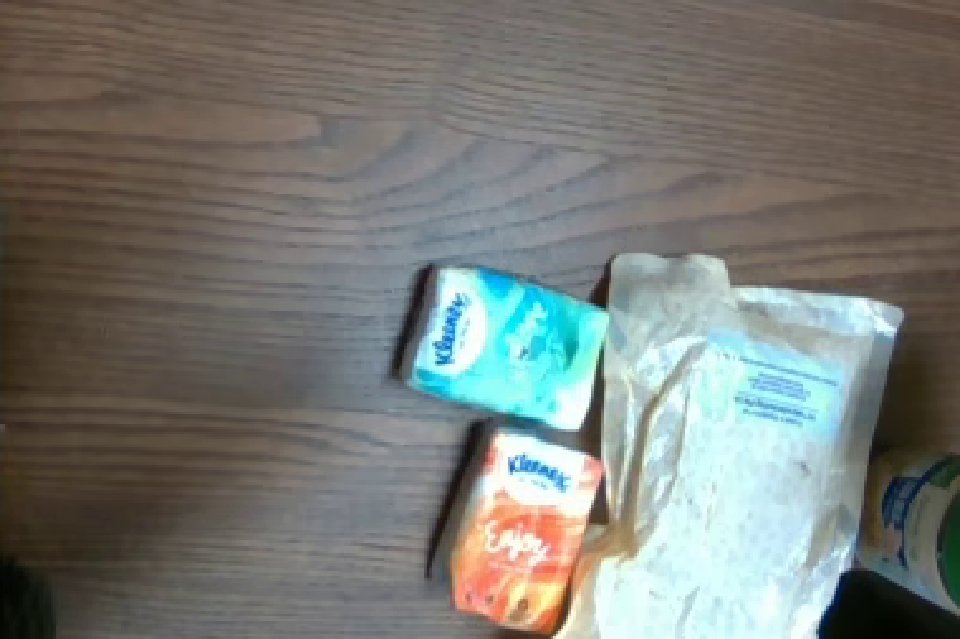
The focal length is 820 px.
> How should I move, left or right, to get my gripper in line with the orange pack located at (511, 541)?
Right.
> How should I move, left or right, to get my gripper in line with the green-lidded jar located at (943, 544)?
Right.
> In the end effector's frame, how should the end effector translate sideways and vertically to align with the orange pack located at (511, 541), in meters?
Right: 0.03 meters, then down: 0.16 meters.
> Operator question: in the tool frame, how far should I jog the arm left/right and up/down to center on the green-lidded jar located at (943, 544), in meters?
Right: 0.21 meters, then down: 0.16 meters.
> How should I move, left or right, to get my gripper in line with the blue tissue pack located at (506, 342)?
Right.
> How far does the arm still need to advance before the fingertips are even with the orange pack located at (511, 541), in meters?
0.19 meters.
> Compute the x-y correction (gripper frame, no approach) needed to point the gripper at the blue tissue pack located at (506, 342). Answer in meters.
Right: 0.03 meters, then down: 0.08 meters.
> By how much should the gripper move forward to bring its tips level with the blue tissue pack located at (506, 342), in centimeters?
22 centimeters.
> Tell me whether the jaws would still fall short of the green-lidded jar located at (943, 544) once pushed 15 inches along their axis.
No.
